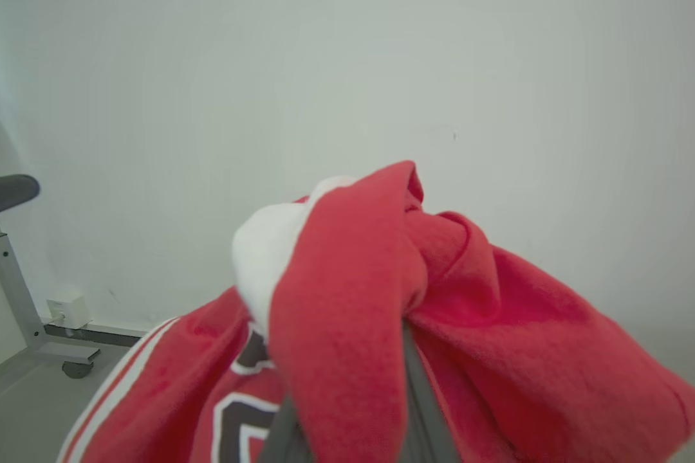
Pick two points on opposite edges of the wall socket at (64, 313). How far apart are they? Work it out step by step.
True span: about 9.7 cm
Edge pixels: (51, 315), (88, 311)
Span in pixels = sqrt((88 - 51)^2 + (315 - 311)^2) = 37 px
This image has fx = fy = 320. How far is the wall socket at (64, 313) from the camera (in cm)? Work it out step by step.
Depth = focal length * true span / span in pixels = 320 * 9.7 / 37 = 83.9 cm
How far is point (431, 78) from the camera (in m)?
0.553
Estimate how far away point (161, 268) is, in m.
0.791
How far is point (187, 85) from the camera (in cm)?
61.8
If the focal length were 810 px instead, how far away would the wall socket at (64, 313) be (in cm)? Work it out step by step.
Depth = focal length * true span / span in pixels = 810 * 9.7 / 37 = 212.4 cm
